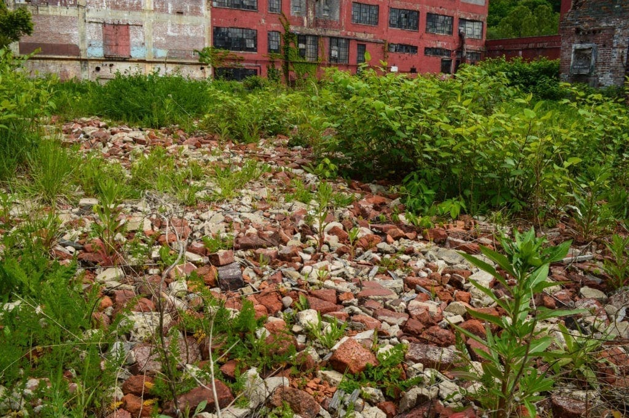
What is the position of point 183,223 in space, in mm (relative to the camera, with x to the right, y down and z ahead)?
(-989, 107, 3883)

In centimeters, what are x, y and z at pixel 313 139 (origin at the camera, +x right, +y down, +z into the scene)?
(-1, -86, 633)

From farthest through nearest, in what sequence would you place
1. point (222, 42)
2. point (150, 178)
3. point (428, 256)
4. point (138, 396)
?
point (222, 42), point (150, 178), point (428, 256), point (138, 396)

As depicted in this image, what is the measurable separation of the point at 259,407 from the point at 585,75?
75.5 feet

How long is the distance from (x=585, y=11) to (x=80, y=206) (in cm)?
2207

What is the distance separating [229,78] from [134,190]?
2200 centimetres

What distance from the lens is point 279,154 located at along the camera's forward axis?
635cm

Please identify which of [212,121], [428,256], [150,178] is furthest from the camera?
[212,121]

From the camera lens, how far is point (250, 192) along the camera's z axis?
482 cm

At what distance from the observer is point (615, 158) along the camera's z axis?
502 centimetres

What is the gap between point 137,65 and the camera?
2369cm

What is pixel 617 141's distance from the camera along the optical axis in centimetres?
499

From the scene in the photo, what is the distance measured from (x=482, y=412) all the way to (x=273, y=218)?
2549 millimetres

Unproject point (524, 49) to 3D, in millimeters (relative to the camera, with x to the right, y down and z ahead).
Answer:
(13821, -10523, 33750)

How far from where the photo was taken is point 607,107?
5.69 meters

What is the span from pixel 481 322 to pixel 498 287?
1.94ft

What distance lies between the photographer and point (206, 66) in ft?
82.6

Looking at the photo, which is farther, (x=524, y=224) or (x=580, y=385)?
(x=524, y=224)

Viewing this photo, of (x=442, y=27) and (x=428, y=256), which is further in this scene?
(x=442, y=27)

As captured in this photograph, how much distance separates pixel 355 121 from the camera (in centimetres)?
534

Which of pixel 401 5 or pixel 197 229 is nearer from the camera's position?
pixel 197 229

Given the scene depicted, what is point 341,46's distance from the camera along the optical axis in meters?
29.8

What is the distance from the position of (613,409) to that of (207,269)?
2201mm
